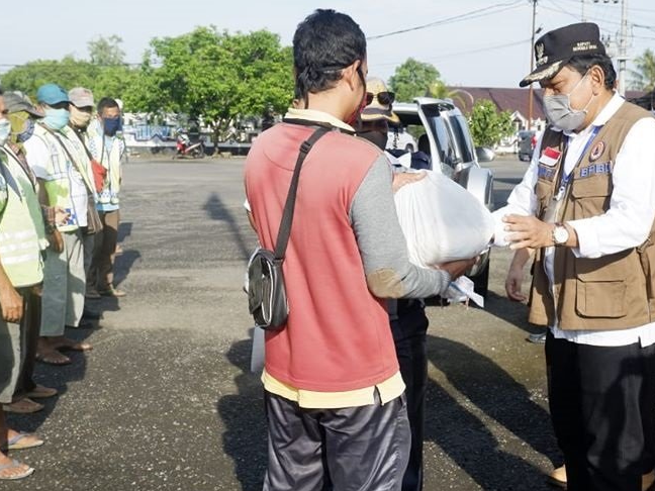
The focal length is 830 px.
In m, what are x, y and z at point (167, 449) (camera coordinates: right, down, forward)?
(-0.89, 1.13, 4.63)

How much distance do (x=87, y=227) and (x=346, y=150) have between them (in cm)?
518

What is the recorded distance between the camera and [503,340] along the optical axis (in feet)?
22.3

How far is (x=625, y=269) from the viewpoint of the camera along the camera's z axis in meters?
2.81

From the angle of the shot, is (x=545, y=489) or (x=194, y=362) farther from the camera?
(x=194, y=362)

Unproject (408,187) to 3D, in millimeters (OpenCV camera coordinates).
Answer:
(262, -187, 2654)

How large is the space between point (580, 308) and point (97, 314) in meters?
5.80

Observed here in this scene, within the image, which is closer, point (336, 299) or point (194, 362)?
point (336, 299)

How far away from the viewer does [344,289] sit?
234 centimetres

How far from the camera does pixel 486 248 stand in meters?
2.80

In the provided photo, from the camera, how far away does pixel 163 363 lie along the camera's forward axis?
20.8ft

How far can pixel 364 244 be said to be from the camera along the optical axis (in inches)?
89.9

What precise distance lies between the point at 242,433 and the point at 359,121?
2243mm

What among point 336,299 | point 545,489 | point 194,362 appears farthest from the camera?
point 194,362

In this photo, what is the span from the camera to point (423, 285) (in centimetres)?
240

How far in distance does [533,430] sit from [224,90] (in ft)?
120

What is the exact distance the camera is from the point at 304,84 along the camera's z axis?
2.39 meters

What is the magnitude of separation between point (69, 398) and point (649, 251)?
4066 millimetres

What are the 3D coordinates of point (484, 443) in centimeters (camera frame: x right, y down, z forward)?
(89, 112, 459)

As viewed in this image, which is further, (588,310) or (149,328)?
(149,328)

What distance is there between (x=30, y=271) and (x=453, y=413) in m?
2.63

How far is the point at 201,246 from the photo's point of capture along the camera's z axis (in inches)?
480

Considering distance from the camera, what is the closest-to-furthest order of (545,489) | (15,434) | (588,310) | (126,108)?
(588,310) < (545,489) < (15,434) < (126,108)
